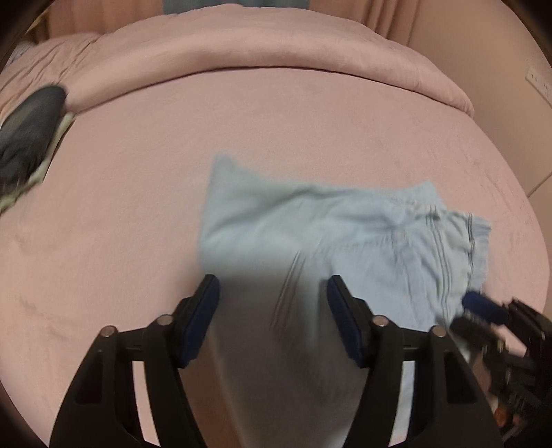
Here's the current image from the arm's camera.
Query: Find a long pink rolled duvet. Give the pixel, then the depth in cm.
Result: <259, 45>, 22 centimetres
